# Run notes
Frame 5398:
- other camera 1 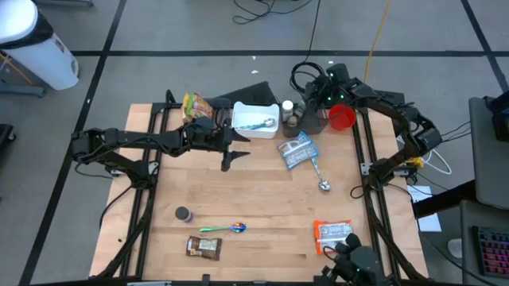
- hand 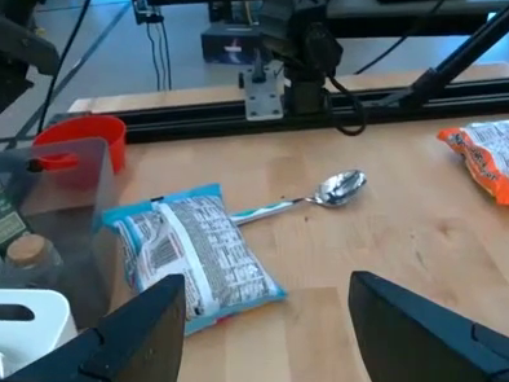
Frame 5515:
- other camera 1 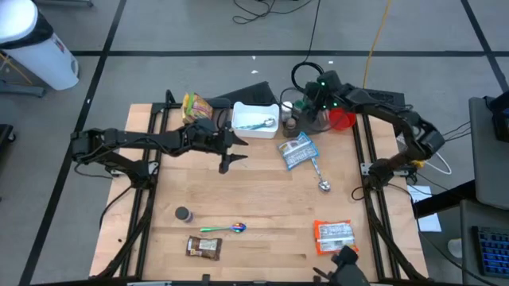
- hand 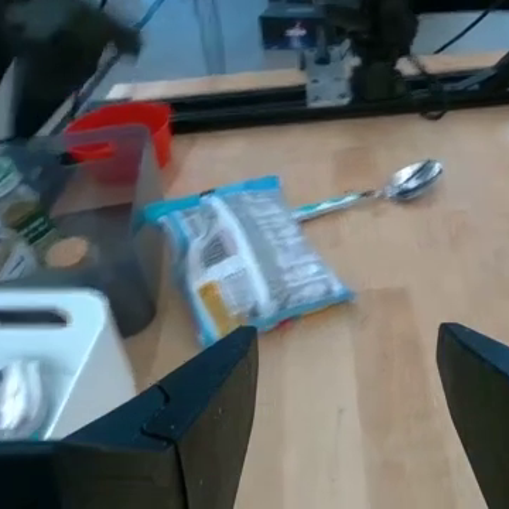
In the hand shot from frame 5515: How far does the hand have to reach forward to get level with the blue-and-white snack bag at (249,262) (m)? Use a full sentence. The approach depth from the fingertips to the blue-and-white snack bag at (249,262) is about 0.214 m.
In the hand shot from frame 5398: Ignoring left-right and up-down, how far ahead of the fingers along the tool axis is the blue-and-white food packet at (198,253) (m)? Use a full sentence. The remaining forward travel before the fingers are even with the blue-and-white food packet at (198,253) is 0.217 m.
